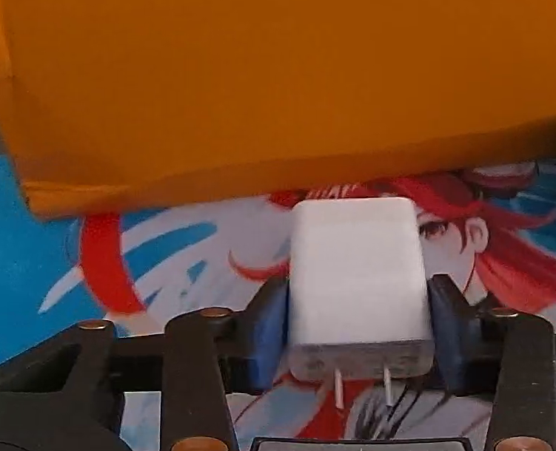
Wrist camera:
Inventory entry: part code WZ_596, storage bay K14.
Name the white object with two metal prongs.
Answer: A plug-in power adapter
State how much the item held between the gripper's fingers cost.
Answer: The photo can't show what it cost.
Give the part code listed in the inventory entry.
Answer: WZ_596
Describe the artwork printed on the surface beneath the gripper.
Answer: A cartoon character with red hair
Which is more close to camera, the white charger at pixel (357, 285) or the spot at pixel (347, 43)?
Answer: the white charger
